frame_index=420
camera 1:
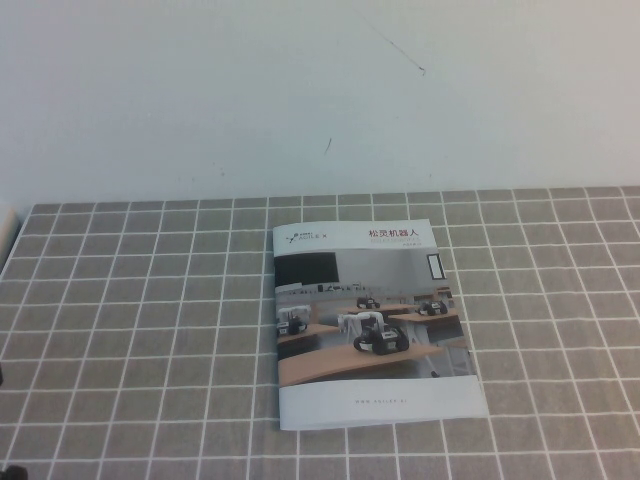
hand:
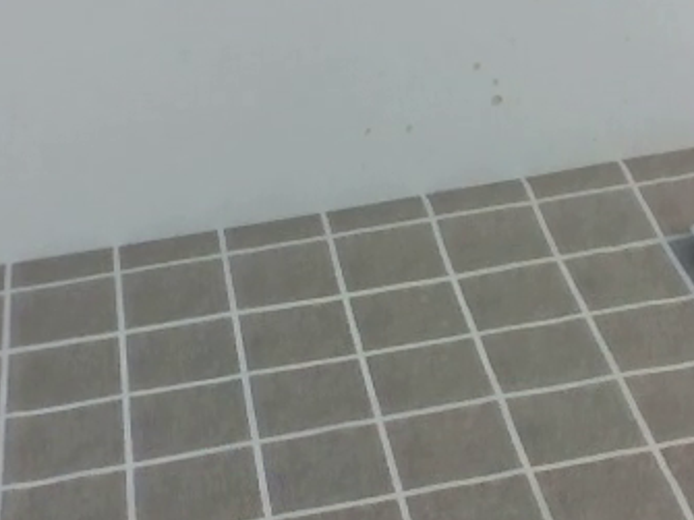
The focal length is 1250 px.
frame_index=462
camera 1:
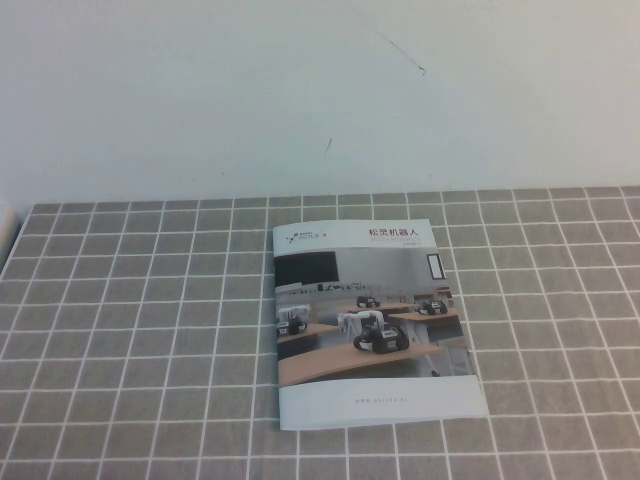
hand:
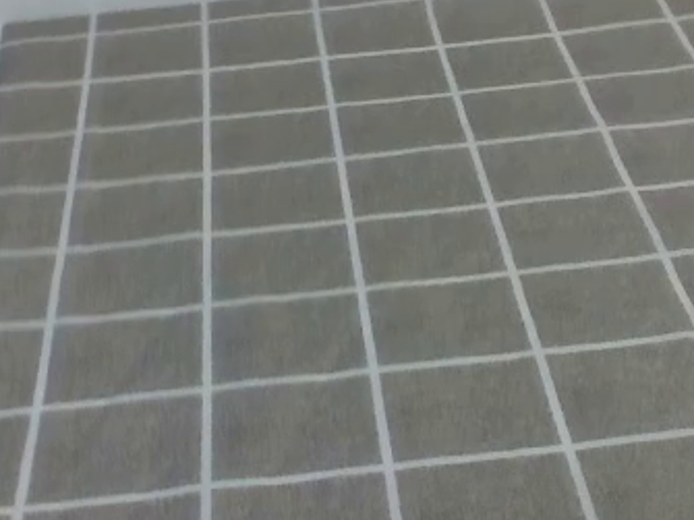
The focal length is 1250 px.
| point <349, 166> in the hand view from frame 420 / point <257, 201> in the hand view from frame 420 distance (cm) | 4.8 |
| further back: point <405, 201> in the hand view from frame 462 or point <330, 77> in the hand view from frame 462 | point <330, 77> in the hand view from frame 462 |
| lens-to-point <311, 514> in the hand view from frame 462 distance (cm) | 33.4 |
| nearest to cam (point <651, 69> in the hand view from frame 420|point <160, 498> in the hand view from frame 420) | point <160, 498> in the hand view from frame 420 |
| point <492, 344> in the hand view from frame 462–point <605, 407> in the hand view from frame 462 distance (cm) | 4.3 |
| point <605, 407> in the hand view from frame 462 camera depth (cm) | 36.1 |
